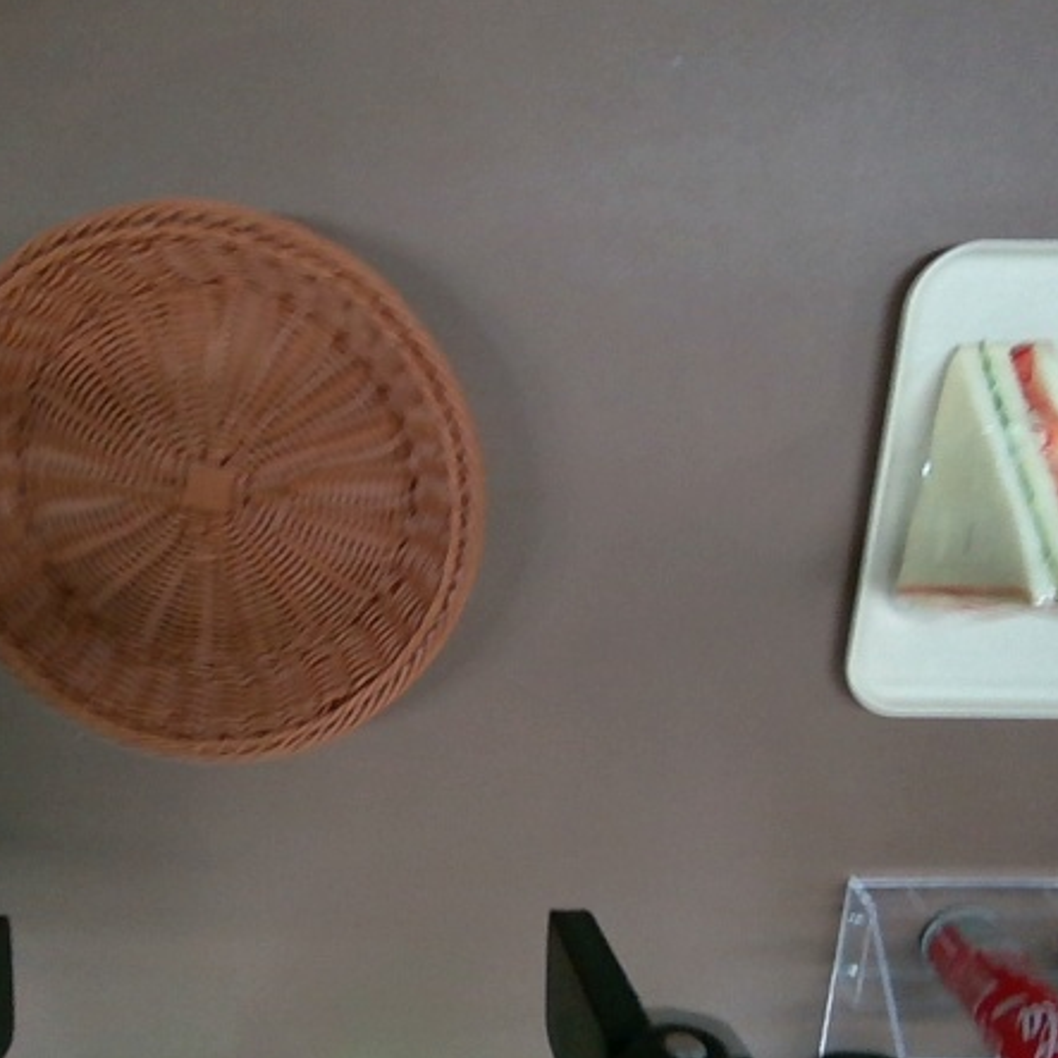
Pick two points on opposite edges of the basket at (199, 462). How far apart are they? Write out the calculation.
Physical span ≈ 28.9 cm
Opposite edges: (200, 201), (200, 758)
Apparent span = 758 - 201 = 557 px
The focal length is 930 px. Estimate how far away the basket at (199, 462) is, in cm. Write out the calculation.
Depth = focal length × physical span / apparent span = 930 × 28.9 / 557 = 48.3 cm
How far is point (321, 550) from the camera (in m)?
0.524
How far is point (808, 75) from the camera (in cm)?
45.1
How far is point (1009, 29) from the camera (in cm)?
44.3
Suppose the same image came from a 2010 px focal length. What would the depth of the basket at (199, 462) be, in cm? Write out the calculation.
Depth = focal length × physical span / apparent span = 2010 × 28.9 / 557 = 104.3 cm
